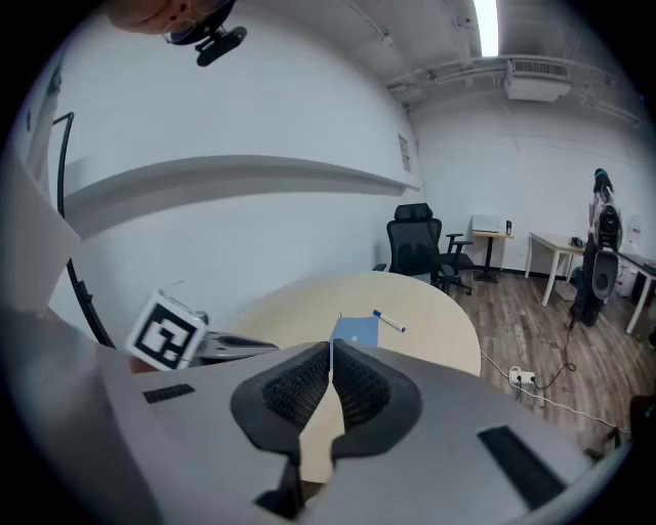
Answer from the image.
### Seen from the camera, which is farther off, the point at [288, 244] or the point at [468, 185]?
the point at [468, 185]

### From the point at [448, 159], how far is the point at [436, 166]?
approx. 0.9 feet

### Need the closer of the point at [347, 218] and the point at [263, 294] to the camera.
the point at [263, 294]

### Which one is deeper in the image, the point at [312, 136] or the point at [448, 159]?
the point at [448, 159]

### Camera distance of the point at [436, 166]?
approx. 7.6 feet

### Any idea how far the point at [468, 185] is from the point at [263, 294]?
approx. 11.1 feet

